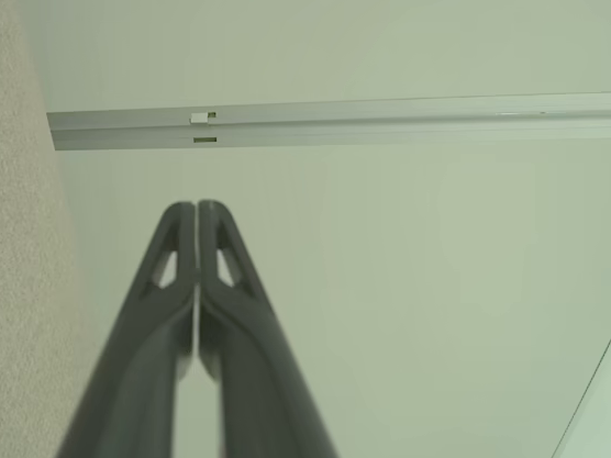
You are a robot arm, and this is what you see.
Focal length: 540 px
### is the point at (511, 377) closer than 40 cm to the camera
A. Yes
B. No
B

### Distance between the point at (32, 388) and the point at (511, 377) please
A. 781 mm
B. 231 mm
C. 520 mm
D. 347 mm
A

